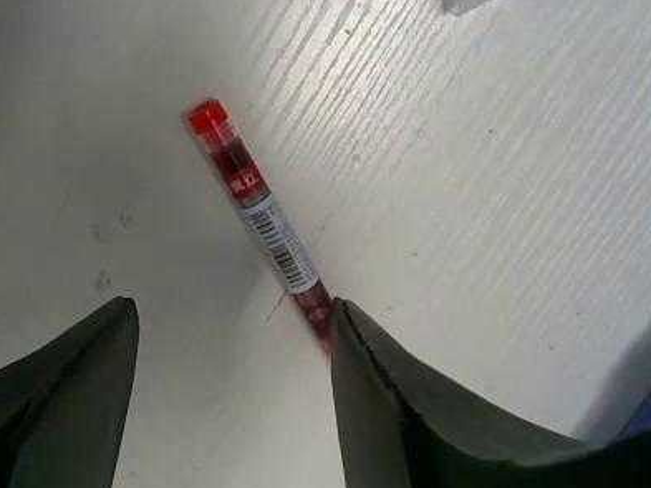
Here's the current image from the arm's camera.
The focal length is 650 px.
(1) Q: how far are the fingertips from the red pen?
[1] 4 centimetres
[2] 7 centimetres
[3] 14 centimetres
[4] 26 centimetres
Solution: 1
